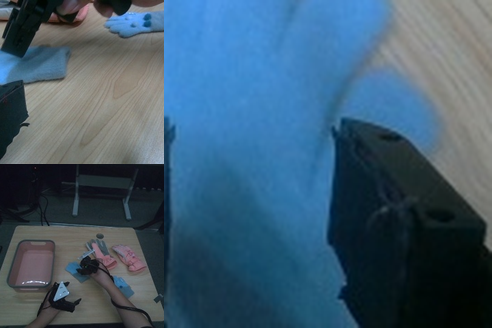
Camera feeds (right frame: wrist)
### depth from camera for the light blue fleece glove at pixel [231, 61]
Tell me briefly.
About 13cm from the camera.

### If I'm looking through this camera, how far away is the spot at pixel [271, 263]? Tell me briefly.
Depth: 11cm.

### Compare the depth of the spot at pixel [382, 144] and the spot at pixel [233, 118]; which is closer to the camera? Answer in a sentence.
It's the spot at pixel [382, 144].

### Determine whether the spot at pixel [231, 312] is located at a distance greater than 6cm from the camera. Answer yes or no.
Yes

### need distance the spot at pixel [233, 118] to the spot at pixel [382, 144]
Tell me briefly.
Best guess: 4cm.

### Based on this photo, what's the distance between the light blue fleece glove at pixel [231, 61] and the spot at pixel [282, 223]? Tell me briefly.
approx 4cm

